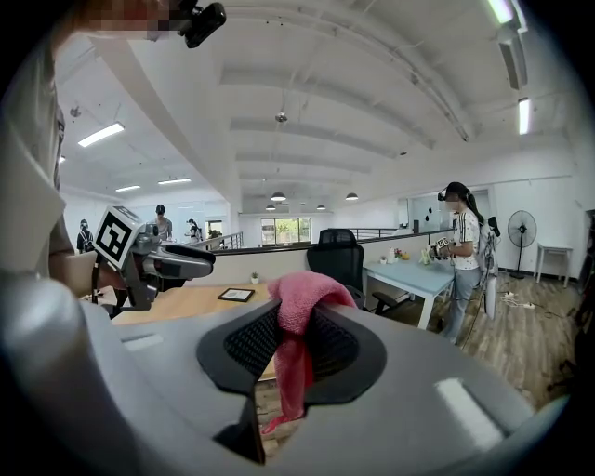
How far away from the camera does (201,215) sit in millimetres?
4601

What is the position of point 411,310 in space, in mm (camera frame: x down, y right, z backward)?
(1098, 1661, -1546)

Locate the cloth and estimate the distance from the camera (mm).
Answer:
[296,312], 86 mm

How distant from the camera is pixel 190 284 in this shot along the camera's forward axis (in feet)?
3.081

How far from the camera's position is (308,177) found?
5858 millimetres

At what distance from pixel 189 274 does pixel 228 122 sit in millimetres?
3893

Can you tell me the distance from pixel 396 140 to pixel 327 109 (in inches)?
97.16

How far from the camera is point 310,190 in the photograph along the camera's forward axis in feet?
22.110

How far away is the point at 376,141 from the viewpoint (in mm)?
3516

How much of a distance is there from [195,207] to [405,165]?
7.714 m

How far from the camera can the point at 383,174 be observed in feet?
15.908

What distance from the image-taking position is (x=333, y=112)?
2508 mm

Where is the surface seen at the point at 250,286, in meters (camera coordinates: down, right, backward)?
(0.403, -0.350, -1.010)

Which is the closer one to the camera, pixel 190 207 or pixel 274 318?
pixel 274 318

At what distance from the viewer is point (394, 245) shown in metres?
1.581

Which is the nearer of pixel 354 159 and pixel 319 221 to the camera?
pixel 354 159

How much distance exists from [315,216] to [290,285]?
21.528 ft

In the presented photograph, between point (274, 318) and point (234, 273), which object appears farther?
point (234, 273)
